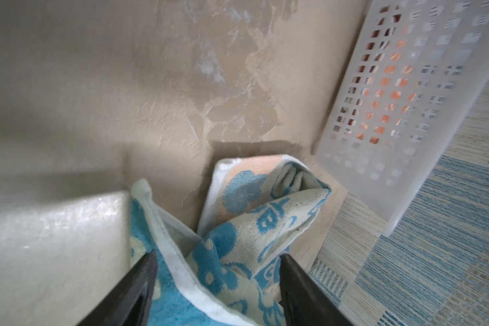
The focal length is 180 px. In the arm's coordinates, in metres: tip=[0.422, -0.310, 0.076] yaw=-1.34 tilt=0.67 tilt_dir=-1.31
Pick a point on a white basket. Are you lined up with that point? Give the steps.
White basket: at (419, 70)
Where the gripper would land, going straight down: (166, 205)
Error right in the picture ~ 0.218 m
Error up in the picture ~ 0.083 m
Picture right, in the arm's axes = (cos(yaw), sin(yaw)) = (cos(-1.34), sin(-1.34)) = (0.229, -0.973)
Picture up, in the arm's axes = (-sin(yaw), cos(yaw)) = (0.973, 0.229)
Move = error right * picture right + error up * picture up = 0.218 * (0.229, -0.973) + 0.083 * (0.973, 0.229) = (0.131, -0.193) m
New position = tip + move = (0.422, -0.310) + (0.131, -0.193) = (0.553, -0.503) m
Distance to move = sqrt(0.131**2 + (-0.193)**2) = 0.233 m
Lined up (within 0.02 m)? 0.233 >= 0.02, so no
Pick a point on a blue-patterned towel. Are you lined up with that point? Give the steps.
Blue-patterned towel: at (267, 196)
Where the gripper would land, going straight down: (166, 205)
Error right in the picture ~ 0.105 m
Error up in the picture ~ -0.033 m (measured parallel to the ground, though from here the point appears above the landing spot)
Picture right, in the arm's axes = (cos(yaw), sin(yaw)) = (cos(-1.34), sin(-1.34)) = (0.229, -0.973)
Picture up, in the arm's axes = (-sin(yaw), cos(yaw)) = (0.973, 0.229)
Move = error right * picture right + error up * picture up = 0.105 * (0.229, -0.973) + (-0.033) * (0.973, 0.229) = (-0.008, -0.110) m
New position = tip + move = (0.422, -0.310) + (-0.008, -0.110) = (0.414, -0.420) m
Distance to move = sqrt((-0.008)**2 + (-0.110)**2) = 0.110 m
Lined up (within 0.02 m)? 0.110 >= 0.02, so no
